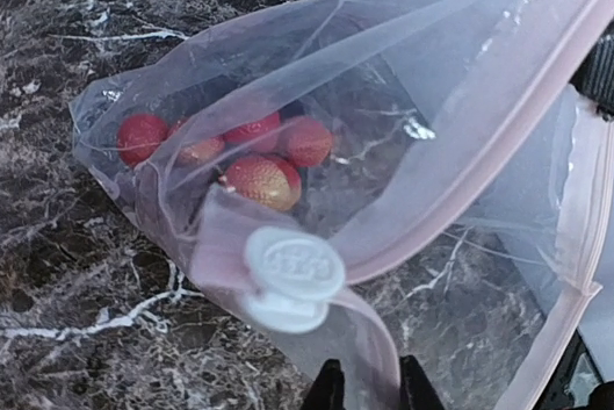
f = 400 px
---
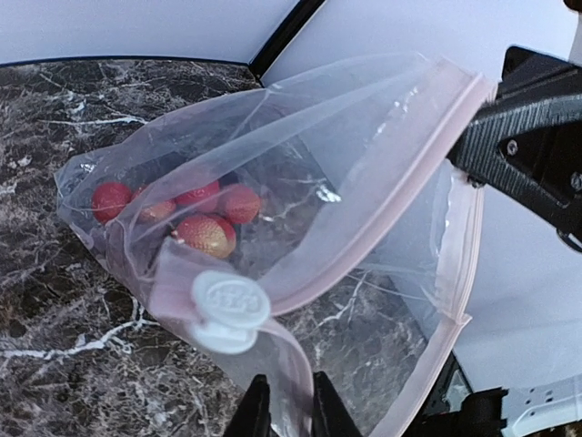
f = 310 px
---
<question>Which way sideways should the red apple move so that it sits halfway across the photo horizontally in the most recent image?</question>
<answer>right</answer>
